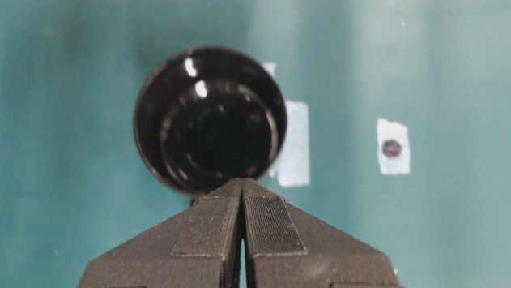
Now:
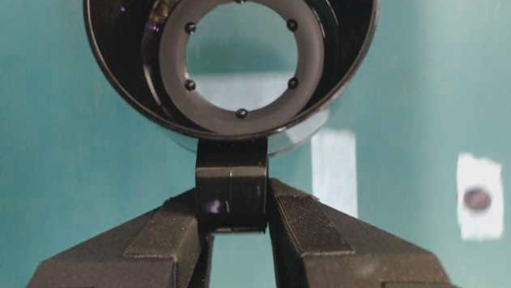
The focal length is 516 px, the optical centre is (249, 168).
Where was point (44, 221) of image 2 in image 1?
[85, 160]
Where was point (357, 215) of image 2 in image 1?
[308, 158]
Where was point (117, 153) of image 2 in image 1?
hidden
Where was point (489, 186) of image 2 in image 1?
[399, 140]
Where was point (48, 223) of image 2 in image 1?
[88, 161]
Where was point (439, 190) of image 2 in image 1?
[365, 142]
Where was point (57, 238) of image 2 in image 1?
[94, 172]
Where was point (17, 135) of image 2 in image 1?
[70, 99]
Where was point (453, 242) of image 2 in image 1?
[374, 178]
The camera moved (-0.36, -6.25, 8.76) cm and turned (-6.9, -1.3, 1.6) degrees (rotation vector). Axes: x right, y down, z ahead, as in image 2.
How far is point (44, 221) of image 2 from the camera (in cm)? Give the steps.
Match in image 1: (85, 160)
Lens distortion: small
With the camera's turn undone = (85, 160) rotated by (6.9, 1.3, -1.6) degrees = (95, 102)
Disparity in y = 102 - 221 = -119 px
Pixels from centre = 102 - 168 = -66 px
Depth = (focal length × move down - pixels from centre × move ahead) / disparity = (516 × (-6.25) - (-66) × 8.76) / (-119) = (-3225 - (-578.16)) / (-119) = -2646.84 / (-119) = 22.2 cm
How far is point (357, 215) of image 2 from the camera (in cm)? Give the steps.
Match in image 1: (308, 158)
Lens distortion: small
With the camera's turn undone = (308, 158) rotated by (6.9, 1.3, -1.6) degrees = (319, 93)
Disparity in y = 93 - 215 = -122 px
Pixels from centre = 93 - 168 = -75 px
Depth = (focal length × move down - pixels from centre × move ahead) / disparity = (516 × (-6.25) - (-75) × 8.76) / (-122) = (-3225 - (-657)) / (-122) = -2568 / (-122) = 21.0 cm
